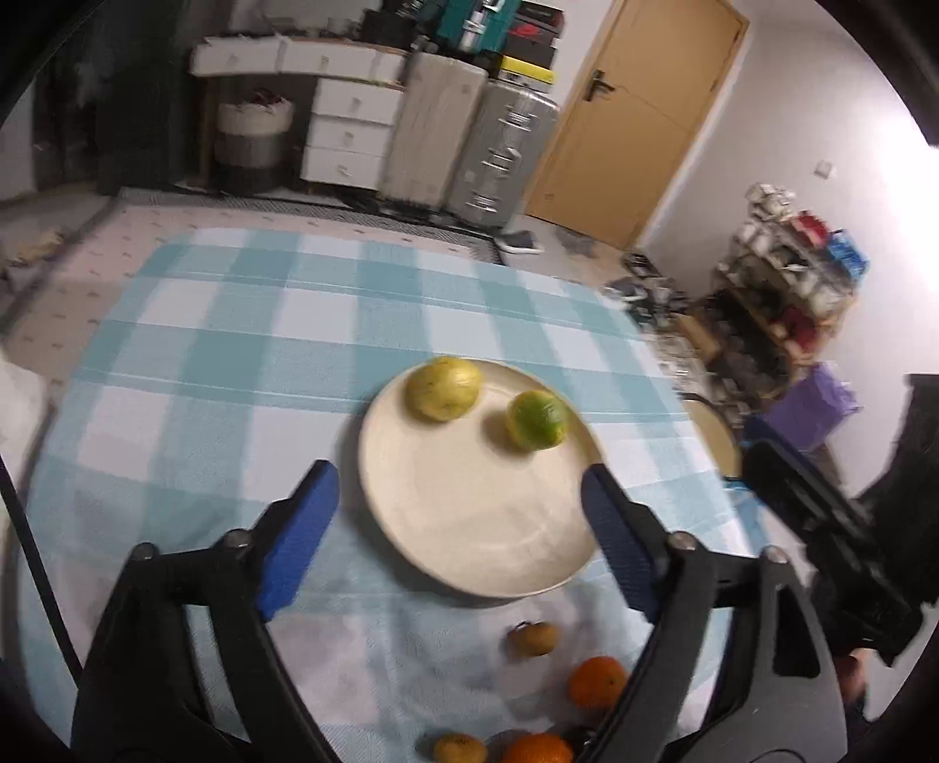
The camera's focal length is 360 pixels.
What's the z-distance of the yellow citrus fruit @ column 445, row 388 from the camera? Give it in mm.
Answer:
roughly 260 mm
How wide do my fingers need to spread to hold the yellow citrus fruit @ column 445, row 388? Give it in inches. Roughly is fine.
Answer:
roughly 2 in
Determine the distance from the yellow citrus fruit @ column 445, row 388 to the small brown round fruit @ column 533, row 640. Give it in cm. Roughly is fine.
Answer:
roughly 18 cm
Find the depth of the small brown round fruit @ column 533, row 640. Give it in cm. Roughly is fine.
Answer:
roughly 17 cm
